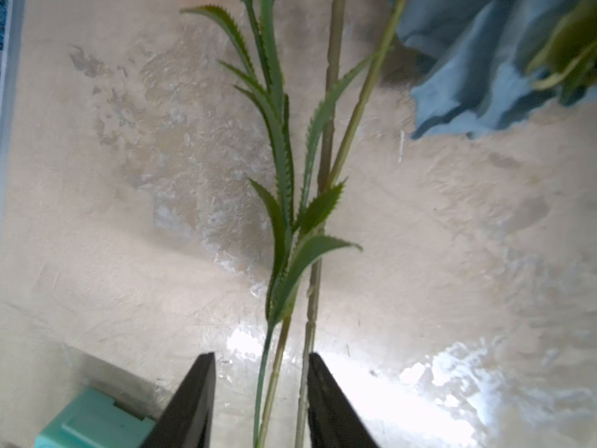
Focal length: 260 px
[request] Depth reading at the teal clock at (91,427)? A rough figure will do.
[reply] That's 118 millimetres.
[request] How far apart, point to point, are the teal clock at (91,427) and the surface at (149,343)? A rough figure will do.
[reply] About 43 millimetres, straight-line.
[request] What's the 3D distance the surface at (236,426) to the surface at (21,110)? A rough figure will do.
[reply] That's roughly 190 millimetres.
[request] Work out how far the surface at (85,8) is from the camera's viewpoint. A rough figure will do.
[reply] The surface at (85,8) sits about 107 millimetres away.
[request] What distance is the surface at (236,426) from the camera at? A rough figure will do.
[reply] I'd say 139 millimetres.
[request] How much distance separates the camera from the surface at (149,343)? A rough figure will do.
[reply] 132 millimetres, roughly.
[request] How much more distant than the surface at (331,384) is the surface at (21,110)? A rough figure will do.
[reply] Looks like 35 millimetres.
